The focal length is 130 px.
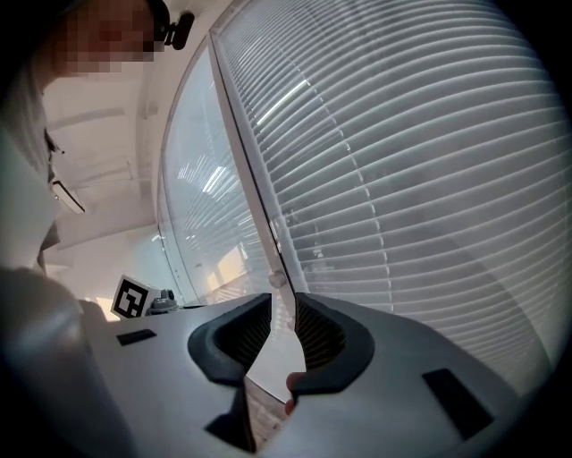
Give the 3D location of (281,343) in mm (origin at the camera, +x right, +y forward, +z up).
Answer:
(-7, 346, -355)

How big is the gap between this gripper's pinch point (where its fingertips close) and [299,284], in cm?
16.0

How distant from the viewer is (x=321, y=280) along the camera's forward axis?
0.230m

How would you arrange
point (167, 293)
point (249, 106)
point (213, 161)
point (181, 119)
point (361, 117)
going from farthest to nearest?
point (181, 119) → point (213, 161) → point (249, 106) → point (167, 293) → point (361, 117)

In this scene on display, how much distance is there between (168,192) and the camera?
0.905 meters

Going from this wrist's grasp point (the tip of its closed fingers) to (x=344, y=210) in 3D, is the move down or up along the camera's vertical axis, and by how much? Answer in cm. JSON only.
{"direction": "up", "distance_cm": 8.0}

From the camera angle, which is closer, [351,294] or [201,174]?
[351,294]

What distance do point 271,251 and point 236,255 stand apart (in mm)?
180

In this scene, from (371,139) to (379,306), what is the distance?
24.6cm

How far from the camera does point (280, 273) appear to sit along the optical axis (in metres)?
0.242

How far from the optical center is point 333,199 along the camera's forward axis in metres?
0.189

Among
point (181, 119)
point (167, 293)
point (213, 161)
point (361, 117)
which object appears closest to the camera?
point (361, 117)

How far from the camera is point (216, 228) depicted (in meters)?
0.425

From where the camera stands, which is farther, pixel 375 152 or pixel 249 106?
pixel 249 106

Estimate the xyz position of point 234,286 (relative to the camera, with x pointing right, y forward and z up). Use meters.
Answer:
(-0.177, 0.443, -0.206)

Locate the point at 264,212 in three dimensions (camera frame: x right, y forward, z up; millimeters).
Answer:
(-37, 241, 30)

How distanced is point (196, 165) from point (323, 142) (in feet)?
1.650

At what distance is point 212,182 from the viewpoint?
38.6 centimetres

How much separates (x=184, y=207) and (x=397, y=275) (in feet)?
2.898

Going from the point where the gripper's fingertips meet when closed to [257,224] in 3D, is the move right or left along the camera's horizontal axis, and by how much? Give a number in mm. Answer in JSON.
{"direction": "left", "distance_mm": 43}

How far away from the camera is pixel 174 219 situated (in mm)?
874

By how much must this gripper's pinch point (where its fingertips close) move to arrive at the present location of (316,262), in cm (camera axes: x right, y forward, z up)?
(6.4, 12.2, -0.6)

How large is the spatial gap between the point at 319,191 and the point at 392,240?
125 millimetres

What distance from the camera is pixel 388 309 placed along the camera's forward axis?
16.3 centimetres

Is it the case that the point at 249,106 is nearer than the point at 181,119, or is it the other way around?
the point at 249,106

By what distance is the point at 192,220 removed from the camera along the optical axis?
0.587m

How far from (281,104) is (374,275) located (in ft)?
1.090
